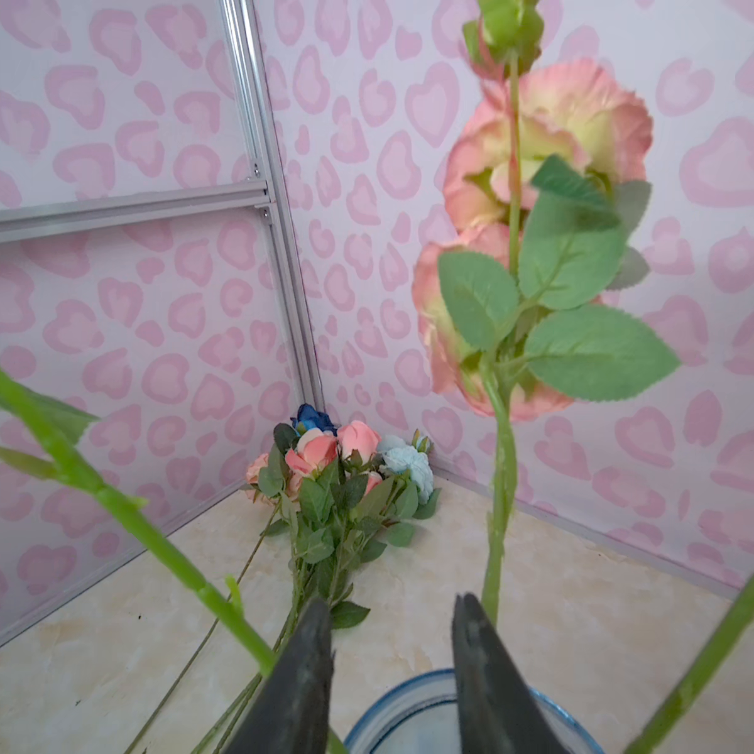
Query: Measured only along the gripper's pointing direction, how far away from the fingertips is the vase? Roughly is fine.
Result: 27 mm.
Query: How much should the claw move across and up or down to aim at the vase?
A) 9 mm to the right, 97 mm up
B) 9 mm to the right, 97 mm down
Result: B)
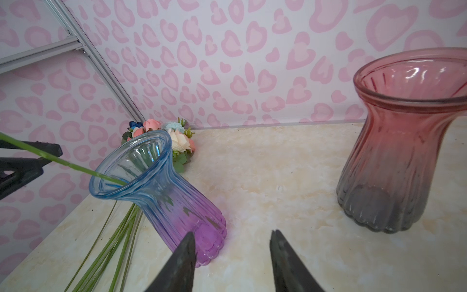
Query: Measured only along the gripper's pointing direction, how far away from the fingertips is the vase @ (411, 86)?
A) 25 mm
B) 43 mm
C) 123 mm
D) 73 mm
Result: C)
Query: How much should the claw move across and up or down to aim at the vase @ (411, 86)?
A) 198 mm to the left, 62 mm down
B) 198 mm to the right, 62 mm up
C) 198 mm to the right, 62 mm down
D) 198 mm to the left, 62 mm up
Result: B)
